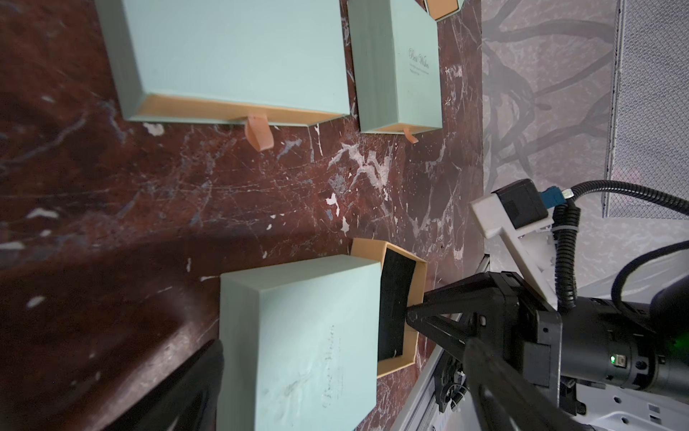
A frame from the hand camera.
Query: Would you need to slide right to line up with the mint-green jewelry box located at <209, 60>? Reply YES or NO.
Result: NO
Query: What translation of the gripper, in its own frame, lands the fingertips on the marble located at <137, 208>? A rough figure will do. Say it as you would aloud.
Result: left by three inches, up by two inches, forward by one inch
Query: How much distance separates the camera from the mint-green jewelry box located at <209, 60>? A rough figure will do. Say it as you would aloud.
Result: three inches
